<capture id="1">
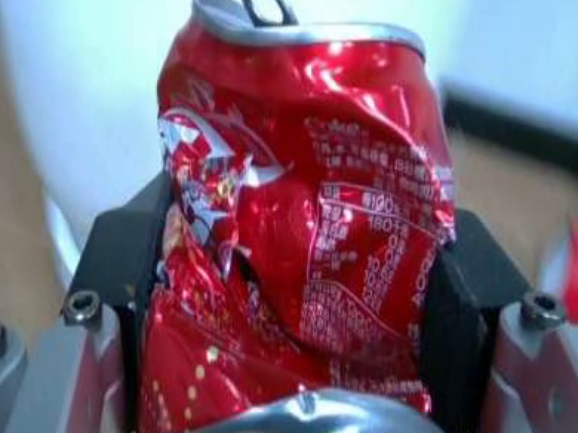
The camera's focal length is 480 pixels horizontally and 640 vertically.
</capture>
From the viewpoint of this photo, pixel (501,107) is 778 mm away.
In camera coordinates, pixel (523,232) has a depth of 724 mm.
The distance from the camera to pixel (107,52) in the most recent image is 268 mm.
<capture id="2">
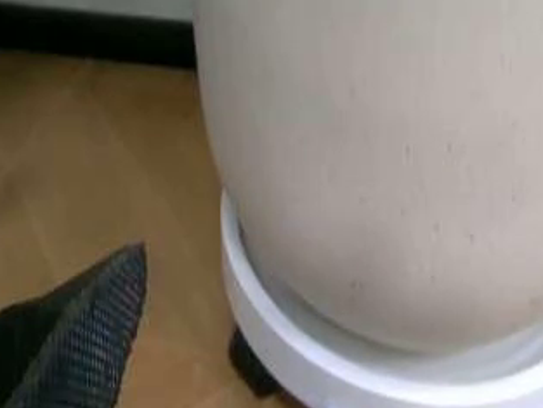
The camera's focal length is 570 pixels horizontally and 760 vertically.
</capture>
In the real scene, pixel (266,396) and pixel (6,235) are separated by 378 mm, point to point.
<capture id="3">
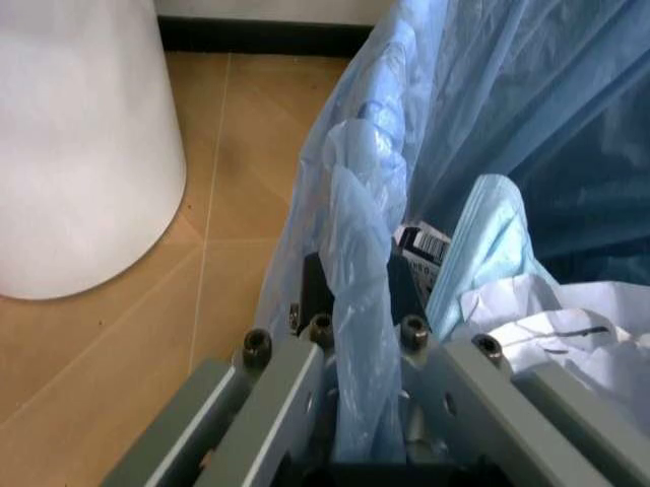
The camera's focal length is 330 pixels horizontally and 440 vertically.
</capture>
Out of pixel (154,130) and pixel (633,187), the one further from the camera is pixel (154,130).
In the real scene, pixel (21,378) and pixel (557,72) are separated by 604 mm, point to point.
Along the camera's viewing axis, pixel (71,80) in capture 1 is 293 mm out.
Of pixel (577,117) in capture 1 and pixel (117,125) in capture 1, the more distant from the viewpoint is pixel (577,117) in capture 1.
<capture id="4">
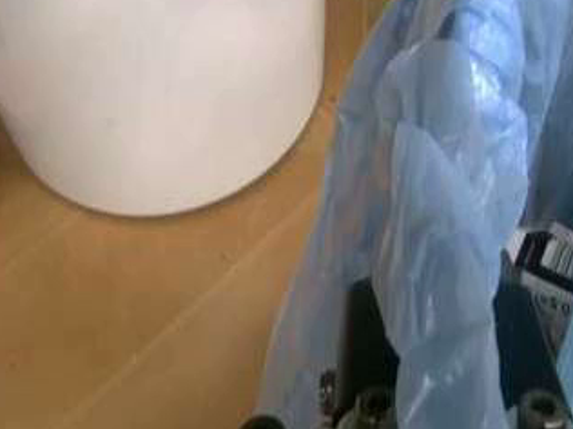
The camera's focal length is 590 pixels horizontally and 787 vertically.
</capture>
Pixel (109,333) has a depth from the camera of 530 mm.
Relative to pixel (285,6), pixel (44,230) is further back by 80 mm.
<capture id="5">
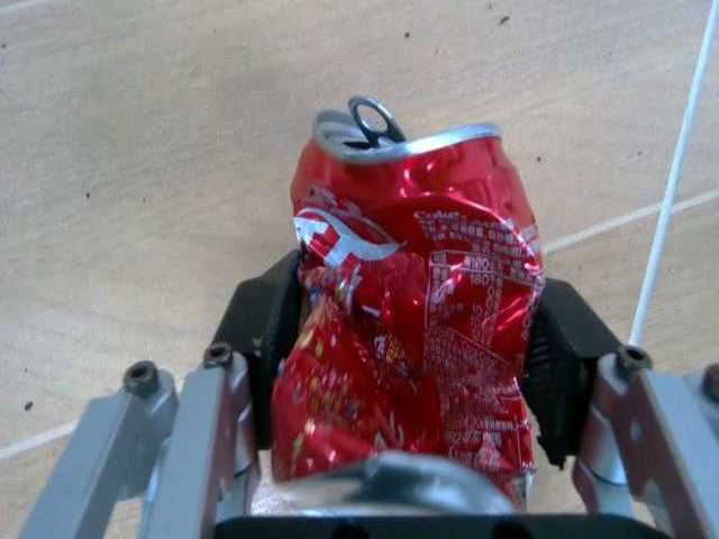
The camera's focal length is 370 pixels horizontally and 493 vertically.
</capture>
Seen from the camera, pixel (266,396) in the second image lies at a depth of 544 mm.
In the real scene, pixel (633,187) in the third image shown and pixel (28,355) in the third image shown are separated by 633 mm, point to point.
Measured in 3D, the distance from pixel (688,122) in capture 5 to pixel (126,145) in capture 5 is 230 mm.
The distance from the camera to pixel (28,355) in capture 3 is 435 mm.
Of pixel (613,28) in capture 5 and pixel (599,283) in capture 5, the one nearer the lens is pixel (599,283) in capture 5.
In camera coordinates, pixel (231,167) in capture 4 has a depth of 564 mm.
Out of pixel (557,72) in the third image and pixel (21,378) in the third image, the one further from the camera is pixel (21,378) in the third image.
